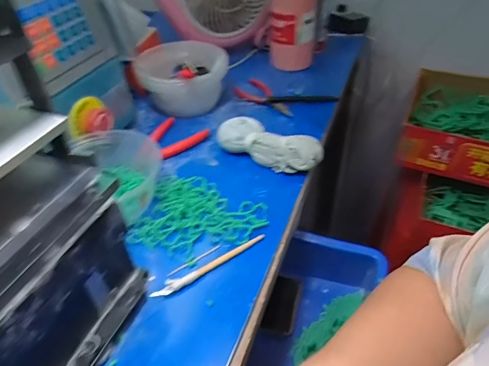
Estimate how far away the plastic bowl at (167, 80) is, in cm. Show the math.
Endpoints: (131, 64), (228, 64)
True size ≈ 14.7 cm
Size in pixels = 228 − 131 = 97 px
Focal length ≈ 370 px
Depth = focal length × true size / size in pixels = 370 × 14.7 / 97 = 56.1 cm
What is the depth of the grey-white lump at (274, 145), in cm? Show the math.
Endpoints: (217, 130), (319, 162)
True size ≈ 13.8 cm
Size in pixels = √((319 − 217)² + (162 − 130)²) = 107 px
Depth = focal length × true size / size in pixels = 370 × 13.8 / 107 = 47.7 cm
